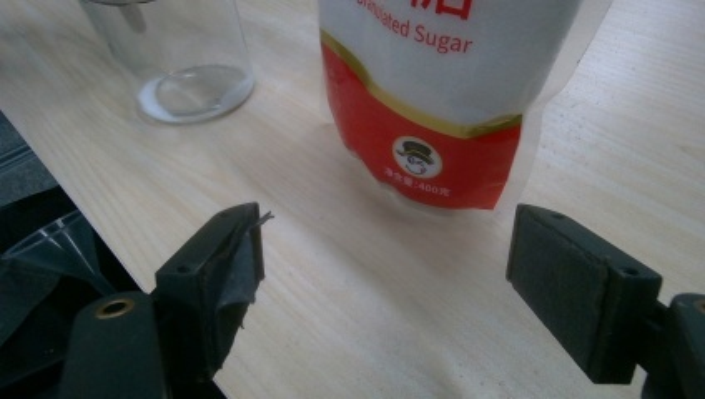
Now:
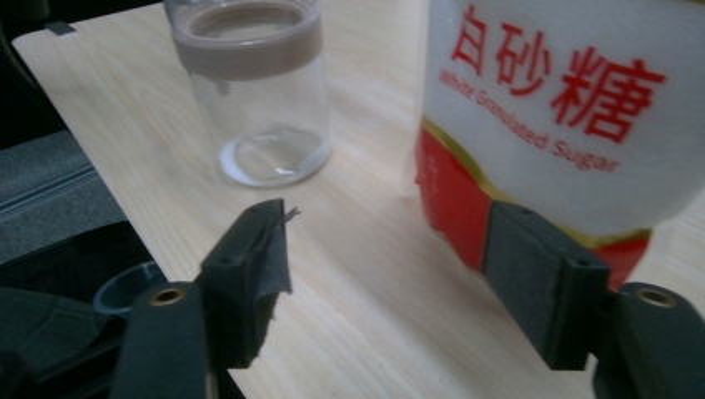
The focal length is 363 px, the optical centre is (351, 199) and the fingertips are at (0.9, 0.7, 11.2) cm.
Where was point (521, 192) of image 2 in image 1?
[400, 88]
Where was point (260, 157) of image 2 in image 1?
[182, 94]
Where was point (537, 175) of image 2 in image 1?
[409, 66]
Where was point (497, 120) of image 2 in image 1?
[373, 16]
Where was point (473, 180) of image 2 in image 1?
[362, 84]
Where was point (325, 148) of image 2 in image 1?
[248, 83]
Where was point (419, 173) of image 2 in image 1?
[327, 92]
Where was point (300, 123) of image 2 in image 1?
[221, 60]
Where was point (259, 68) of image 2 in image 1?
out of view
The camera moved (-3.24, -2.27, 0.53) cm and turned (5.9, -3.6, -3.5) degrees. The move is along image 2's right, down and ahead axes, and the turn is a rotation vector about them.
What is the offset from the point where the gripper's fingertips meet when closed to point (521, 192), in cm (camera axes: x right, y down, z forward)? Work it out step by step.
Match in image 1: (400, 88)
Lens distortion: small
Corrected for the turn = (400, 88) rotated by (-5.9, 3.6, 3.5) degrees = (427, 131)
Shift in x = 427 − 521 = -94 px
Pixels from centre = 427 − 351 = 76 px
Depth = (focal length × move right − pixels from centre × move ahead) ÷ shift = (363 × (-3.24) − 76 × 0.53) ÷ (-94) = (-1176.12 − 40.28) ÷ (-94) = -1216.4 ÷ (-94) = 12.9 cm
Right of the camera = (x − centre x) × depth ÷ focal length = (521 − 351) × 12.9 ÷ 363 = 6.0 cm
Down from the camera = (y − centre y) × depth ÷ focal length = (192 − 199) × 12.9 ÷ 363 = -0.2 cm
Offset = (right, down, depth) − fingertips = (6.0, -0.2, 12.9) − (0.9, 0.7, 11.2) = (5.1, -0.9, 1.7) cm
Between the fingers? no
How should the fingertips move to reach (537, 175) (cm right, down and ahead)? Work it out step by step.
Match in image 1: (409, 66)
Lens distortion: small
Corrected for the turn = (409, 66) rotated by (-5.9, 3.6, 3.5) degrees = (437, 110)
Shift in x = 437 − 537 = -100 px
Pixels from centre = 437 − 351 = 86 px
Depth = (focal length × move right − pixels from centre × move ahead) ÷ shift = (363 × (-3.24) − 86 × 0.53) ÷ (-100) = (-1176.12 − 45.58) ÷ (-100) = -1221.7 ÷ (-100) = 12.2 cm
Right of the camera = (x − centre x) × depth ÷ focal length = (537 − 351) × 12.2 ÷ 363 = 6.3 cm
Down from the camera = (y − centre y) × depth ÷ focal length = (175 − 199) × 12.2 ÷ 363 = -0.8 cm
Offset = (right, down, depth) − fingertips = (6.3, -0.8, 12.2) − (0.9, 0.7, 11.2) = (5.4, -1.5, 1.0) cm
Between the fingers? no
